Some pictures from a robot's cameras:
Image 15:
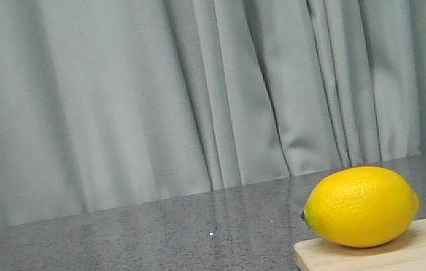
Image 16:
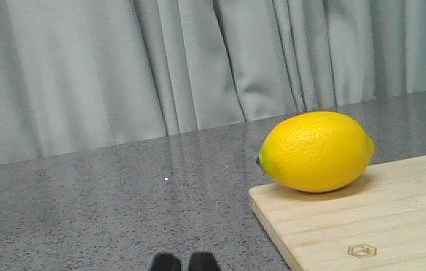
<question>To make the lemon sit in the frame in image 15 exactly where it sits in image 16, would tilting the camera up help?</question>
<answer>no</answer>
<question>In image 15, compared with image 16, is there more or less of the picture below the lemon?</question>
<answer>less</answer>
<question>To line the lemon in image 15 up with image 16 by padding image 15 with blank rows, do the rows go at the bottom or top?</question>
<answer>bottom</answer>
